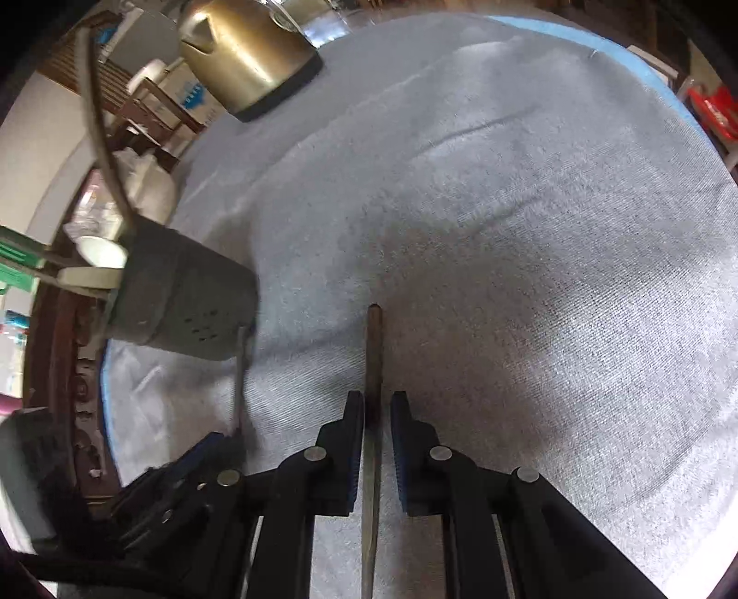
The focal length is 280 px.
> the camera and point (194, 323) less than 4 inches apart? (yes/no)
No.
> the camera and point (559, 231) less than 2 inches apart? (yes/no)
No.
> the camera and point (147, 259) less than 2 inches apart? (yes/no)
No.
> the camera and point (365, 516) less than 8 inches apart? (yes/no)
Yes.
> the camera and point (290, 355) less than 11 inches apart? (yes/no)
Yes.
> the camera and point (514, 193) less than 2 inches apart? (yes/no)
No.
